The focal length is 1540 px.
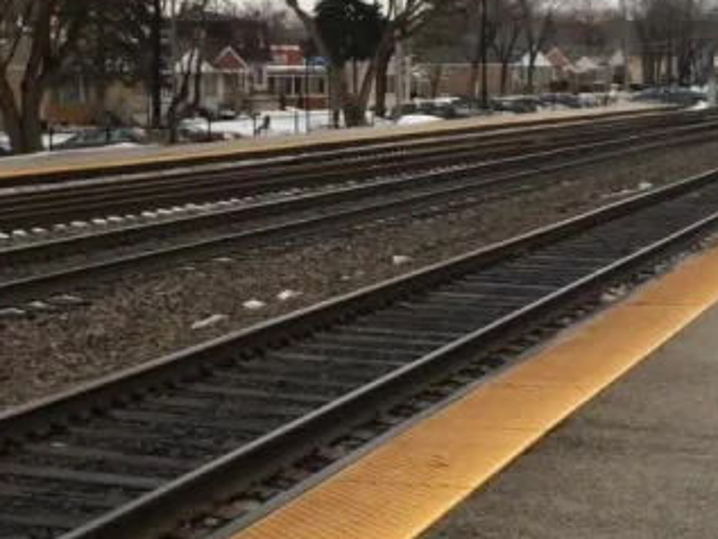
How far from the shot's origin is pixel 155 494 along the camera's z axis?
6429 millimetres

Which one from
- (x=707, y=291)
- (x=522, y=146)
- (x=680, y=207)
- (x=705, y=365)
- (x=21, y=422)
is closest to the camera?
(x=21, y=422)

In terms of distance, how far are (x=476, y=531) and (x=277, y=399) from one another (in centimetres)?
312

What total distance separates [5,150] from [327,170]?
19481 mm

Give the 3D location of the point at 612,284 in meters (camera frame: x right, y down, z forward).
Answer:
(2.33, 0.12, 14.68)

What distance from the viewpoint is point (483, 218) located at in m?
21.6

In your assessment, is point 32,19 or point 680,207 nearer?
point 680,207

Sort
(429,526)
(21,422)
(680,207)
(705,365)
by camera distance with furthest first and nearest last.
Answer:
1. (680,207)
2. (705,365)
3. (21,422)
4. (429,526)

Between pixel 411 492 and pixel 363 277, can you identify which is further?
pixel 363 277

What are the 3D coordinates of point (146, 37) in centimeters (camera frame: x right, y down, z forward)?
(-983, -1075, 7034)

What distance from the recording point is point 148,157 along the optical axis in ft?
110

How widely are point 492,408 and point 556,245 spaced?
9.46 metres

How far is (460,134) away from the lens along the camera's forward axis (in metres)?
51.3

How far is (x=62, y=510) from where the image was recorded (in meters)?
6.73

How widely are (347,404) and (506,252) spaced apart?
812 cm

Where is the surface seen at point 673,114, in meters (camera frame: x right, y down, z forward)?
(14.46, -7.24, 73.00)

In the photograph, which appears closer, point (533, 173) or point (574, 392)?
point (574, 392)

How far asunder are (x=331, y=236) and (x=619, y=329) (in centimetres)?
744

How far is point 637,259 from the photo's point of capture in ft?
51.6

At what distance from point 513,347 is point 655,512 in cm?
466

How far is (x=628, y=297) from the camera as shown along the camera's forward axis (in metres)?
13.6

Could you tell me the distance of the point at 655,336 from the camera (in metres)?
11.3

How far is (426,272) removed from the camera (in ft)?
46.6
